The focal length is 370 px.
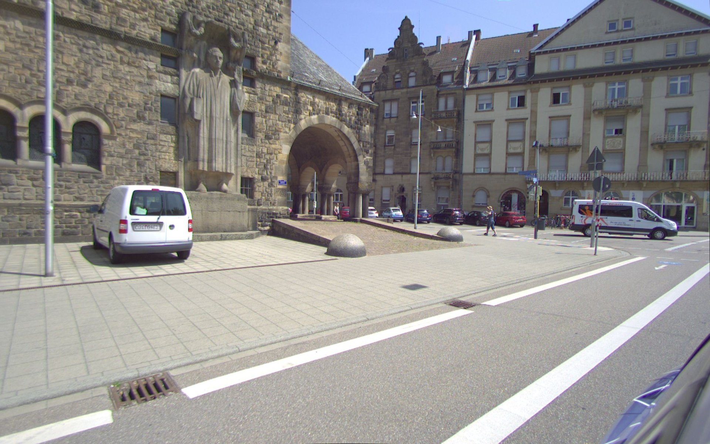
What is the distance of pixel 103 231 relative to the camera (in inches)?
374

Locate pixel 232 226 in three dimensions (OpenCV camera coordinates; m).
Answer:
(-4.70, 0.35, 14.59)

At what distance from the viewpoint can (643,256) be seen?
1338cm

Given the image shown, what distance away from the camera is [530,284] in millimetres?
8157

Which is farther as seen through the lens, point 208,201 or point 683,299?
point 208,201

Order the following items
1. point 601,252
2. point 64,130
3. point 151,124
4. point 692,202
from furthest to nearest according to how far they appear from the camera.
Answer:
point 692,202 → point 601,252 → point 151,124 → point 64,130

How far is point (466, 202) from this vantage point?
43.9m

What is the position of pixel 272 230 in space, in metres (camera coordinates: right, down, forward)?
(-3.45, 0.56, 16.27)

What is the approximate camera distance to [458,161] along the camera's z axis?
145 feet

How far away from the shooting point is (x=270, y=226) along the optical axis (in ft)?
53.4

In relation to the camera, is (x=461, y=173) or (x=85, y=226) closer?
(x=85, y=226)

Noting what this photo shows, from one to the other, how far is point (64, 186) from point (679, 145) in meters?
47.6

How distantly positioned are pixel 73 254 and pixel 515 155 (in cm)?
4211

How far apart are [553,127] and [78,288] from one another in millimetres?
44431

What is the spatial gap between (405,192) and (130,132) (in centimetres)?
3742

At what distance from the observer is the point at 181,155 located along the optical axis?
13.8m

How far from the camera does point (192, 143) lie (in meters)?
14.0

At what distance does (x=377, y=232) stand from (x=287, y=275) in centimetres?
982

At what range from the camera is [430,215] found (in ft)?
131

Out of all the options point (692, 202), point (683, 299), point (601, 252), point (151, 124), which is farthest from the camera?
point (692, 202)

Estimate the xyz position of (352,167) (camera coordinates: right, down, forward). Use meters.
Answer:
(0.10, -2.62, 20.09)

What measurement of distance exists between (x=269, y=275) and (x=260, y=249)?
13.2 ft

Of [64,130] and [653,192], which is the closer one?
[64,130]
